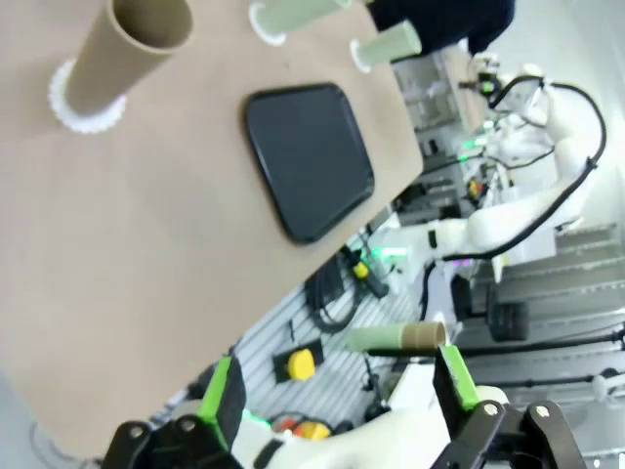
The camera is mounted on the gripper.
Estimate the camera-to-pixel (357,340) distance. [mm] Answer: 894 mm
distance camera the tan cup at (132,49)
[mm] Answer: 223 mm
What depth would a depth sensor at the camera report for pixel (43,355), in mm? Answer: 264 mm
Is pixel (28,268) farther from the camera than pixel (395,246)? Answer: no
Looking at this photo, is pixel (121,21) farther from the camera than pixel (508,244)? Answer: no
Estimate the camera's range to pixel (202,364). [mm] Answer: 414 mm
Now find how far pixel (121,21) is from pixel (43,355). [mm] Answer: 336 mm
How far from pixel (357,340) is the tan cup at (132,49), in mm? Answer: 825 mm
